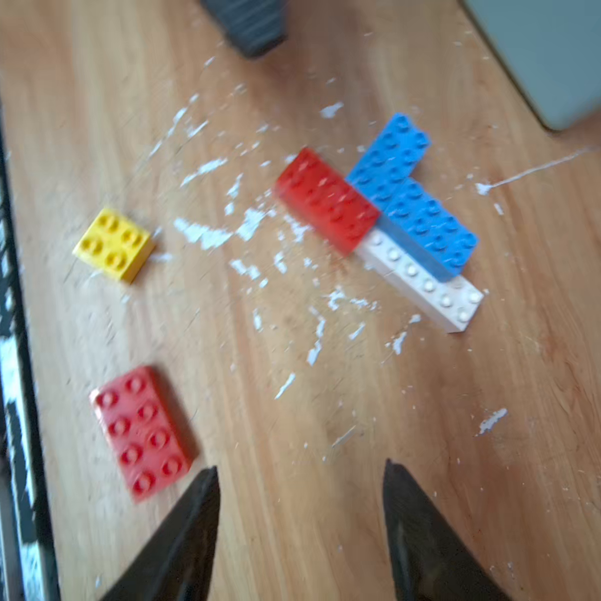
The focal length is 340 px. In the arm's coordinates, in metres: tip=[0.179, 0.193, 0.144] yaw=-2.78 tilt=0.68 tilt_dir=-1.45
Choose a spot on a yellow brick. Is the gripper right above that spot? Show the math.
Yellow brick: pixel (116, 245)
Spot straight below the gripper: (265, 416)
Gap right in the picture ≈ -0.095 m
Gap up in the picture ≈ 0.097 m
Picture right, in the arm's axes = (cos(yaw), sin(yaw)) = (cos(-2.78), sin(-2.78)) = (-0.935, -0.354)
Picture up, in the arm's axes = (-sin(yaw), cos(yaw)) = (0.354, -0.935)
Move = gap right × picture right + gap up × picture up = -0.095 × (-0.935, -0.354) + 0.097 × (0.354, -0.935) = (0.123, -0.057) m
Target = tip + move = (0.179, 0.193) + (0.123, -0.057) = (0.302, 0.136) m
Length of the move = √(0.123² + (-0.057)²) = 0.136 m
Lined up (within 0.02 m)? 0.136 ≥ 0.02, so no
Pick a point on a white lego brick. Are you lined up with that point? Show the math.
White lego brick: pixel (447, 301)
Spot straight below the gripper: (265, 416)
Gap right in the picture ≈ 0.128 m
Gap up in the picture ≈ 0.075 m
Picture right, in the arm's axes = (cos(yaw), sin(yaw)) = (cos(-2.78), sin(-2.78)) = (-0.935, -0.354)
Picture up, in the arm's axes = (-sin(yaw), cos(yaw)) = (0.354, -0.935)
Move = gap right × picture right + gap up × picture up = 0.128 × (-0.935, -0.354) + 0.075 × (0.354, -0.935) = (-0.093, -0.115) m
Target = tip + move = (0.179, 0.193) + (-0.093, -0.115) = (0.086, 0.078) m
Length of the move = √((-0.093)² + (-0.115)²) = 0.148 m
Lined up (within 0.02 m)? 0.148 ≥ 0.02, so no
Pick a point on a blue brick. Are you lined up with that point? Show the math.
Blue brick: pixel (417, 222)
Spot straight below the gripper: (265, 416)
Gap right in the picture ≈ 0.096 m
Gap up in the picture ≈ 0.122 m
Picture right, in the arm's axes = (cos(yaw), sin(yaw)) = (cos(-2.78), sin(-2.78)) = (-0.935, -0.354)
Picture up, in the arm's axes = (-sin(yaw), cos(yaw)) = (0.354, -0.935)
Move = gap right × picture right + gap up × picture up = 0.096 × (-0.935, -0.354) + 0.122 × (0.354, -0.935) = (-0.047, -0.148) m
Target = tip + move = (0.179, 0.193) + (-0.047, -0.148) = (0.132, 0.045) m
Length of the move = √((-0.047)² + (-0.148)²) = 0.155 m
Lined up (within 0.02 m)? 0.155 ≥ 0.02, so no
